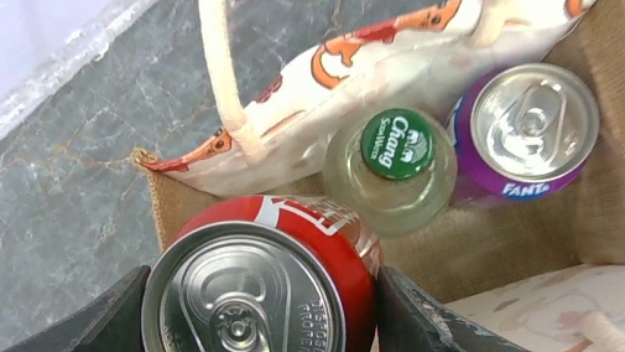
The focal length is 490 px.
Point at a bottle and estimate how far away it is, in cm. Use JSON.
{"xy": [391, 167], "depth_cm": 17.1}
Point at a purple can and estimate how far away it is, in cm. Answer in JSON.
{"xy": [522, 128], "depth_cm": 21.5}
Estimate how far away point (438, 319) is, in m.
0.10
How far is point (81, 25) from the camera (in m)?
0.35
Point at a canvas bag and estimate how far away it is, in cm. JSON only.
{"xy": [603, 221], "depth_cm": 24.3}
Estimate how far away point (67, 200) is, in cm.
37.8
